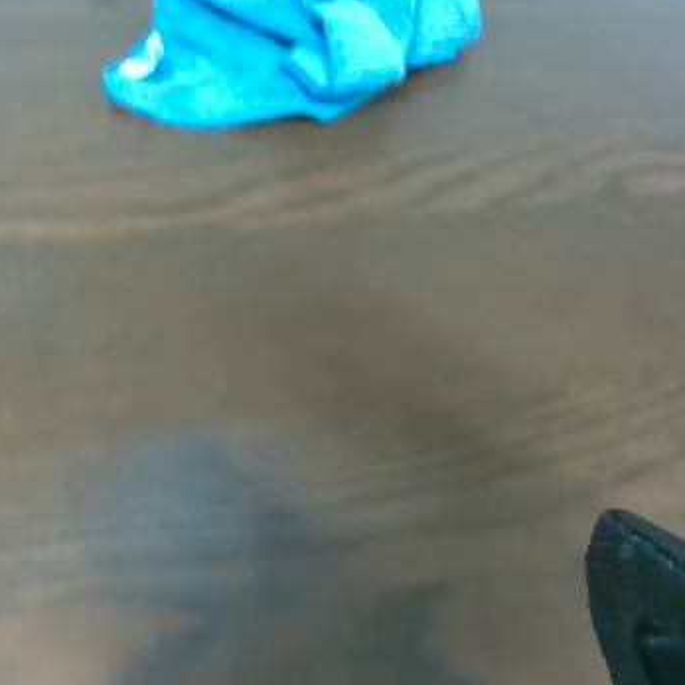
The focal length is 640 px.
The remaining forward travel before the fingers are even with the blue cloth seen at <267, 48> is 34.2cm.
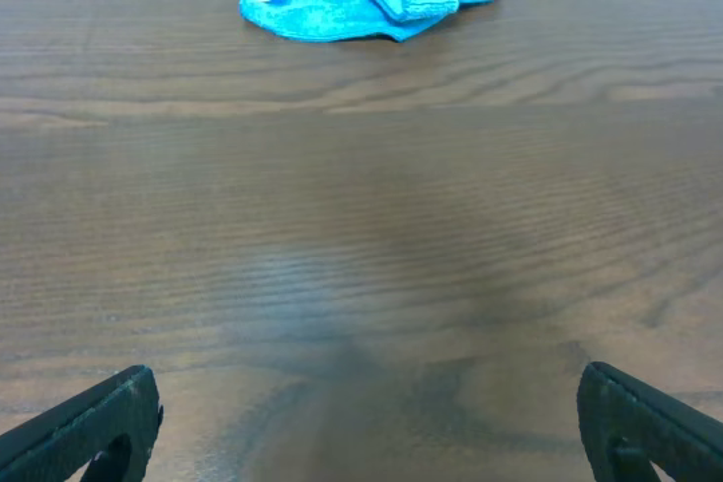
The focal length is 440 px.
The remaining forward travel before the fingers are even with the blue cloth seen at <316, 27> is 30.5cm.
